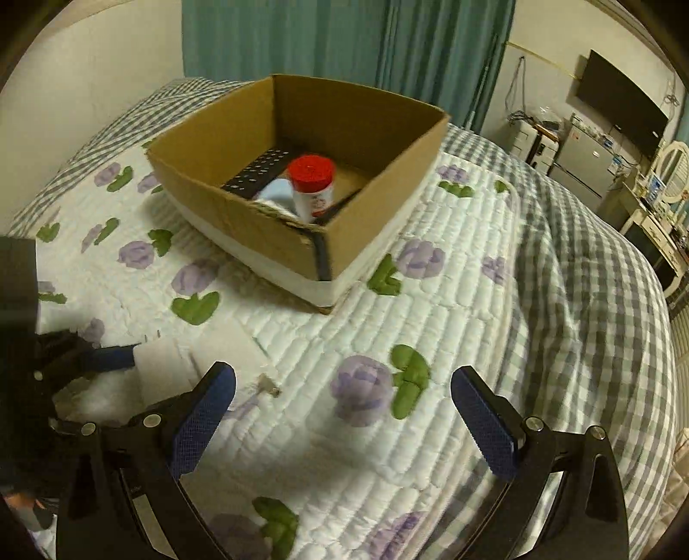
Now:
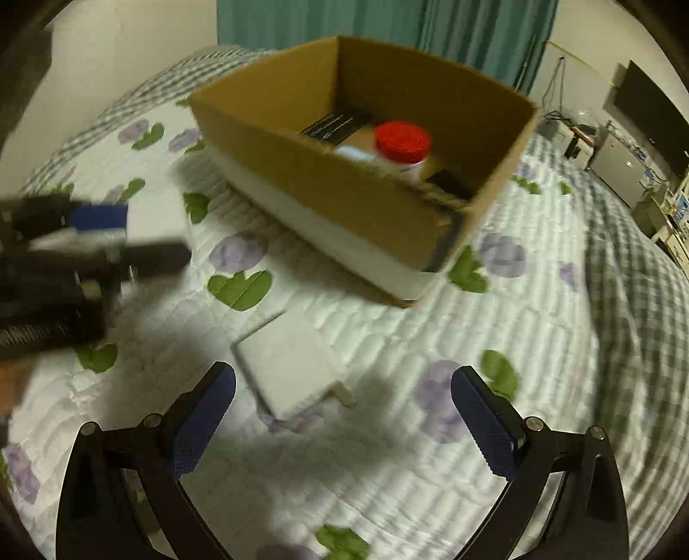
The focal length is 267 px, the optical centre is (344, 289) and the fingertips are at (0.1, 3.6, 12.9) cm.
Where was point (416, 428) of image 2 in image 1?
[332, 414]
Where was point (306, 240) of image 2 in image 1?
[245, 264]
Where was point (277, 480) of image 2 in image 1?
[225, 459]
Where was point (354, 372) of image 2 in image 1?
[282, 370]
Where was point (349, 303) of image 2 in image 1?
[280, 314]
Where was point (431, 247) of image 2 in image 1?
[313, 263]
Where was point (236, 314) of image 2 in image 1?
[193, 328]
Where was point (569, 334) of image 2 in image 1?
[487, 324]
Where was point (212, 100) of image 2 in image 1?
[163, 153]
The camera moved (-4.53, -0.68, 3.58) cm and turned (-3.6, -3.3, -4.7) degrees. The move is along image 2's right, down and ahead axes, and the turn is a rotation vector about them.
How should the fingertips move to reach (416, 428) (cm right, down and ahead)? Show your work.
Same point in image 1: (332, 414)
Lens distortion: too large to triangulate
Depth ~ 13.2 cm
Right of the camera ~ 4.1 cm
Down from the camera ~ 7.9 cm
From the fingertips = (right, down, depth) - fingertips = (4.1, 7.9, 13.2) - (0.1, 3.6, 12.9) = (4.0, 4.3, 0.3) cm
Between the fingers? no
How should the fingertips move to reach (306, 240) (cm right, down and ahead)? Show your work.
Same point in image 1: (245, 264)
Lens distortion: too large to triangulate
Depth ~ 19.0 cm
Right of the camera = (x - centre x) * depth / focal length = (306 - 344) * 19.0 / 267 = -2.7 cm
Down from the camera = (y - centre y) * depth / focal length = (240 - 289) * 19.0 / 267 = -3.5 cm
From the fingertips = (right, down, depth) - fingertips = (-2.7, -3.5, 19.0) - (0.1, 3.6, 12.9) = (-2.8, -7.1, 6.1) cm
Between the fingers? no
